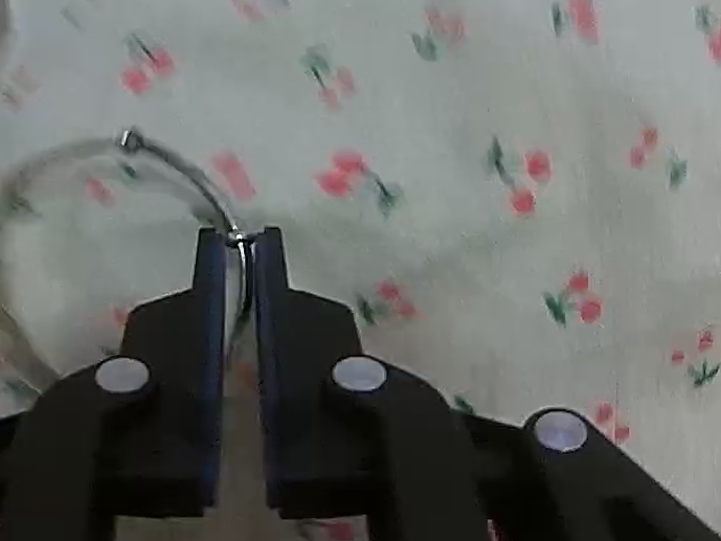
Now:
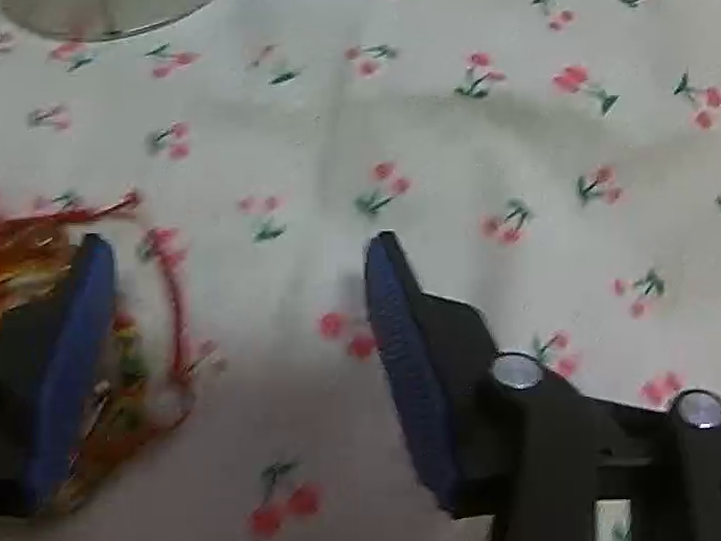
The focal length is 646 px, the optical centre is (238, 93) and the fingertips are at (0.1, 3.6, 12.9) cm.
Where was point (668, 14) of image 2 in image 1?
[478, 55]
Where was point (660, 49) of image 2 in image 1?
[466, 109]
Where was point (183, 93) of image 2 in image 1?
out of view
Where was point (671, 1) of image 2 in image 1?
[483, 36]
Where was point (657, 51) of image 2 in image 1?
[462, 113]
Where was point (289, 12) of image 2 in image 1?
[34, 122]
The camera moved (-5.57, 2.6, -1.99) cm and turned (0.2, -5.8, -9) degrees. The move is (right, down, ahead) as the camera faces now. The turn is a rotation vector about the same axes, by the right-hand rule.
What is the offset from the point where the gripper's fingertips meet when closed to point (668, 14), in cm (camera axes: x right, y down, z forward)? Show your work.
Match in image 1: (478, 55)
Lens distortion: too large to triangulate
Depth by eye ≈ 16.1 cm
Right of the camera ≈ 12.9 cm
Down from the camera ≈ -2.4 cm
From the fingertips = (right, down, depth) − fingertips = (12.9, -2.4, 16.1) − (0.1, 3.6, 12.9) = (12.8, -6.0, 3.2) cm
Between the fingers? no
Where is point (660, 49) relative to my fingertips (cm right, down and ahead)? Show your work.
Match in image 1: (466, 109)
Lens distortion: too large to triangulate
Depth by eye ≈ 15.5 cm
Right of the camera ≈ 12.0 cm
Down from the camera ≈ -1.3 cm
From the fingertips = (right, down, depth) − fingertips = (12.0, -1.3, 15.5) − (0.1, 3.6, 12.9) = (11.9, -4.9, 2.6) cm
Between the fingers? no
